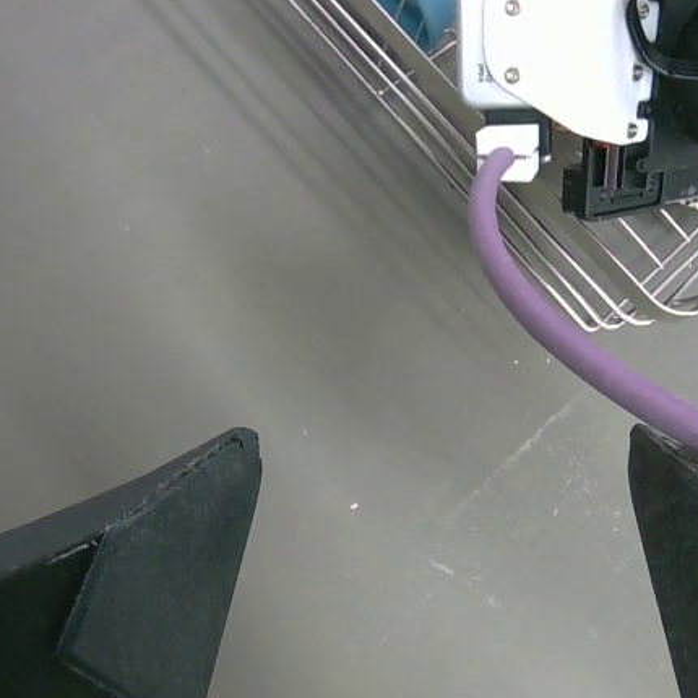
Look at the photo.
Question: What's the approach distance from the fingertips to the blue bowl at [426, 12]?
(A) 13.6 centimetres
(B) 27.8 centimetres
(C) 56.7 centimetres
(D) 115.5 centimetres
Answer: (B)

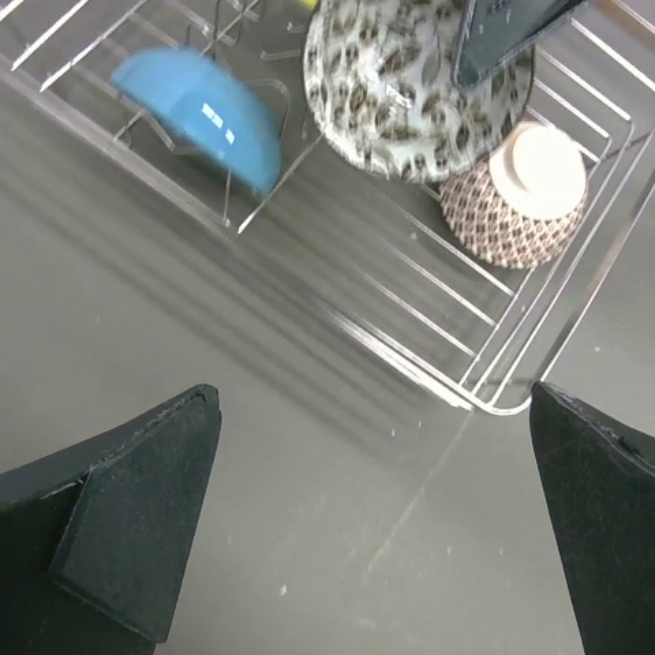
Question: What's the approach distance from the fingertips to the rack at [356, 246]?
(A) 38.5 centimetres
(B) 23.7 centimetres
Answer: (B)

